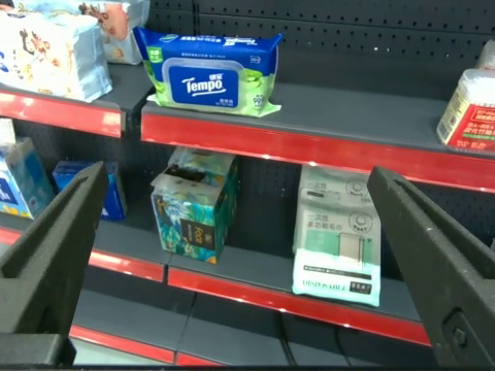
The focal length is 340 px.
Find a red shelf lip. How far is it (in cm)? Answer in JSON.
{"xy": [470, 173], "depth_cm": 41.9}
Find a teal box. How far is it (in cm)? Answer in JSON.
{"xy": [3, 164], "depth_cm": 71.0}
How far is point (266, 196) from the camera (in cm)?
90.8
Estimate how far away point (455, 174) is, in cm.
42.4
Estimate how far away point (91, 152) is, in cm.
93.9
